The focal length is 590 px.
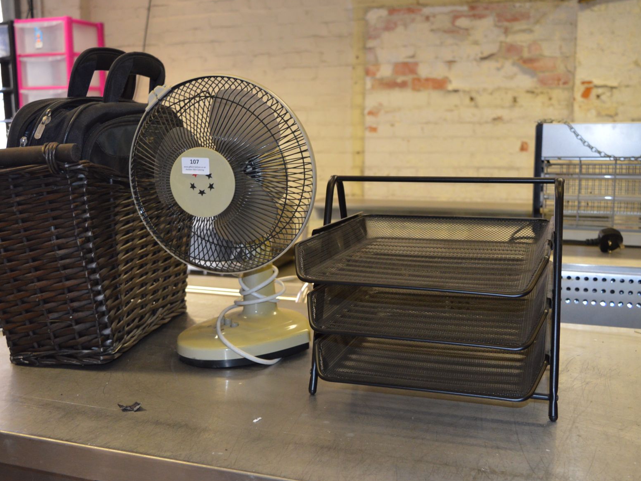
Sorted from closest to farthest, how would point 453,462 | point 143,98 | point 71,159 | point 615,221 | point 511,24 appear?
point 453,462
point 71,159
point 615,221
point 511,24
point 143,98

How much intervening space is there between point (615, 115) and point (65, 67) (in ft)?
10.5

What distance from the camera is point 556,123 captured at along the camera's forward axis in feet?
5.74

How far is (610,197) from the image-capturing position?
5.58ft

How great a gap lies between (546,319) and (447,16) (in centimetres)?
277

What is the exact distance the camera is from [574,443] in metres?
0.64

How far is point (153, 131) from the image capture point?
83 cm

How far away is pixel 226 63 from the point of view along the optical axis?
3.78 m

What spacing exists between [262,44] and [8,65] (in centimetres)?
170

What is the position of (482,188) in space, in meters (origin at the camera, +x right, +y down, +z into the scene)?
(0.90, -0.29, 3.33)

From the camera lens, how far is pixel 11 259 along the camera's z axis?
2.70 ft

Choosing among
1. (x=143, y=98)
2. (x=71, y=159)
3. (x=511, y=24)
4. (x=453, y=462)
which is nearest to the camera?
(x=453, y=462)

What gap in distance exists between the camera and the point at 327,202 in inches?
33.5

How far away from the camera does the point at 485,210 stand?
257cm

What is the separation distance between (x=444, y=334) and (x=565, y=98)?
2835mm

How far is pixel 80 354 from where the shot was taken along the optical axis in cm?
85

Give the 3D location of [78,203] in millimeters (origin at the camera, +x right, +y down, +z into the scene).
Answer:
(-326, -50, 786)

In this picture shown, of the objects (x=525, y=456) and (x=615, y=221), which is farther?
(x=615, y=221)

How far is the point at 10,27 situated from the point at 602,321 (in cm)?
381

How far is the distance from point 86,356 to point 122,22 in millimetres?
3666

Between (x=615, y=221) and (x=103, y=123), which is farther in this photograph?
(x=615, y=221)

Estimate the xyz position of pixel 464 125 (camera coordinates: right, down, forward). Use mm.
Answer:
(792, -632, 3295)

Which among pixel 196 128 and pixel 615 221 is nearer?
pixel 196 128
